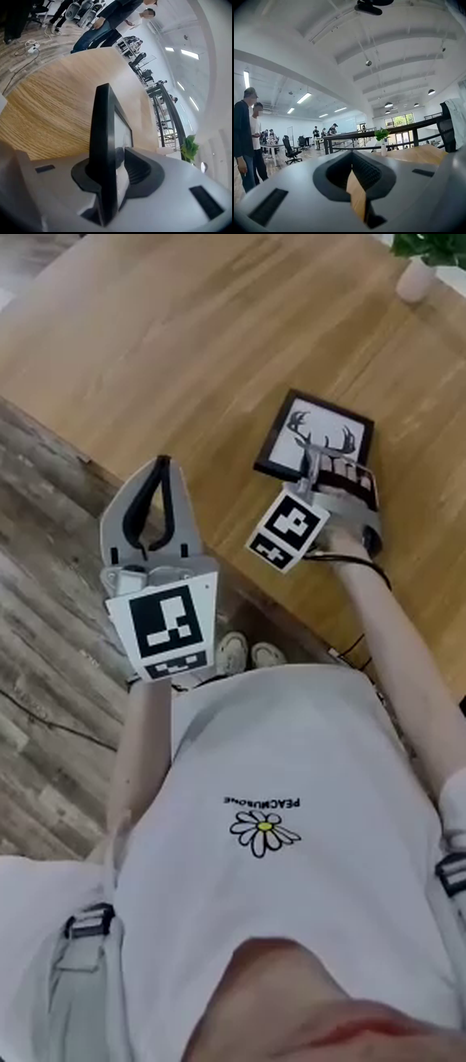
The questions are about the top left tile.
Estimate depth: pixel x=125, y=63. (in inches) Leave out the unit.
20.2
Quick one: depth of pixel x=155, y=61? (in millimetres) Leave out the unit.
4002
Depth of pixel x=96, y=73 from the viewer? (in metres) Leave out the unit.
0.201
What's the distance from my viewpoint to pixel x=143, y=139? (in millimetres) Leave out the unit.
355
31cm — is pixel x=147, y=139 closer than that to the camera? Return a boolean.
false
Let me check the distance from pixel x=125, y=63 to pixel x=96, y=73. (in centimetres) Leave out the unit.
47.7
